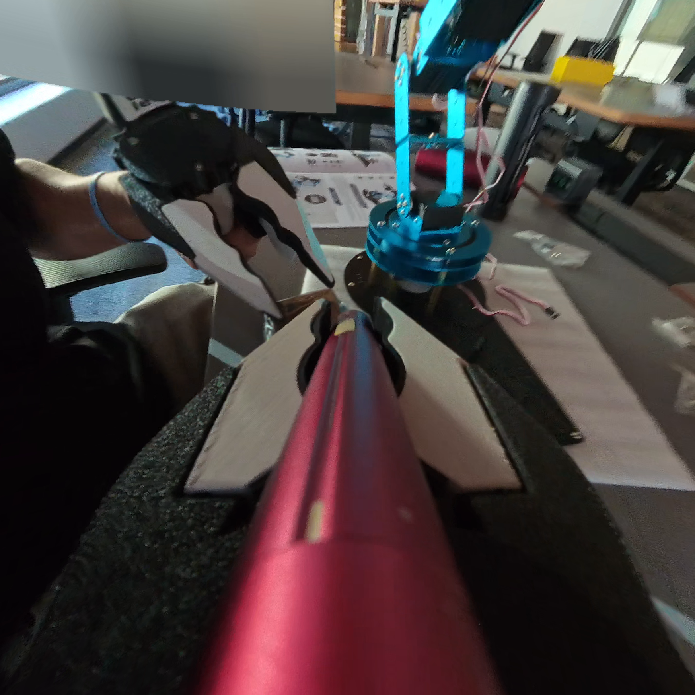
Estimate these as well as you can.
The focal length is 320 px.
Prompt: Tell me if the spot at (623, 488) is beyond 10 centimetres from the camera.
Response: yes

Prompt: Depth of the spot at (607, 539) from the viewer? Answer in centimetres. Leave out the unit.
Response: 5.5

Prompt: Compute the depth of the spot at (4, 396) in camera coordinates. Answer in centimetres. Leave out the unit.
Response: 23.8

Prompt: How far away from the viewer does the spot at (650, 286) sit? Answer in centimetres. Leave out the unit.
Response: 41.8

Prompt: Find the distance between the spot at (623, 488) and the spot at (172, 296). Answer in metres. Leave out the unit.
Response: 0.533

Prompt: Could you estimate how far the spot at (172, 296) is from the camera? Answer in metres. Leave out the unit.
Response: 0.462

